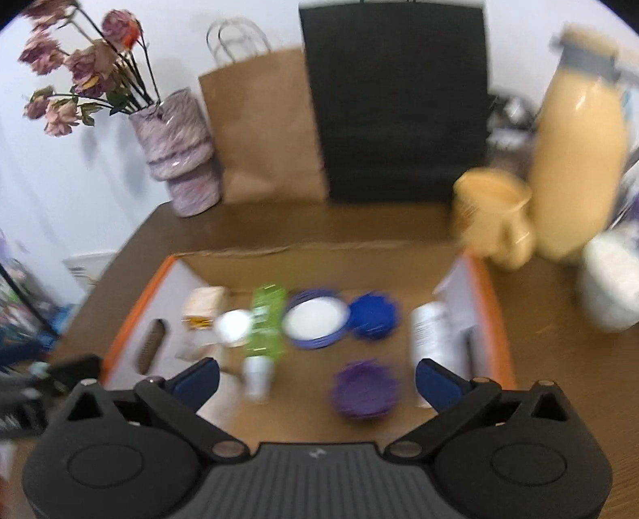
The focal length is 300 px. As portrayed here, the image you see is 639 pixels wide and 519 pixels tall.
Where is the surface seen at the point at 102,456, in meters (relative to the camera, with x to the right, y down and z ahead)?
(-0.045, 0.038, 0.039)

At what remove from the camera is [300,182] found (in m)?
0.505

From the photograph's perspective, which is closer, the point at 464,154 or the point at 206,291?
the point at 206,291

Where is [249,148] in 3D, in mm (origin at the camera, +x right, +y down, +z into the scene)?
(-123, -198, 500)

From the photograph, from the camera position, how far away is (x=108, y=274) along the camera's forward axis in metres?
0.475

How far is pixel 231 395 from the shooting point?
25.7 centimetres

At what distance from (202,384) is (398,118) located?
0.406m

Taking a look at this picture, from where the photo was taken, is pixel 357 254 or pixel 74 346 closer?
pixel 357 254

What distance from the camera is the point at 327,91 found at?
1.254 feet

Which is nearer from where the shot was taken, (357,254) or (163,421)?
(163,421)

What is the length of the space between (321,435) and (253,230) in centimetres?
34.1

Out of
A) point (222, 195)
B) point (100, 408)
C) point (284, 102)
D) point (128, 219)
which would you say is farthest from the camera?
point (128, 219)

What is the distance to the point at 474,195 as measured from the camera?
1.090ft

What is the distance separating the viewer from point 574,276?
29.4 cm

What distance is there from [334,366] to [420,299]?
11.9cm

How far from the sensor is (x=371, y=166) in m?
0.442

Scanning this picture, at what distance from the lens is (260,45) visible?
1.393 feet

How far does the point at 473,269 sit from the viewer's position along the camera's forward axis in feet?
0.802

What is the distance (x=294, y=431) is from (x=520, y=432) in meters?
0.217

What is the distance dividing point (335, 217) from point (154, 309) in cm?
29.5

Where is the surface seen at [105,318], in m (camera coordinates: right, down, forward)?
(-0.338, 0.084, 0.382)

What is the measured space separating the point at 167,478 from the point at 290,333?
262 mm

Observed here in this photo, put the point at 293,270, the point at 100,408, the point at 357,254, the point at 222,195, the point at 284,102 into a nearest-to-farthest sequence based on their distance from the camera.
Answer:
the point at 100,408, the point at 357,254, the point at 293,270, the point at 284,102, the point at 222,195
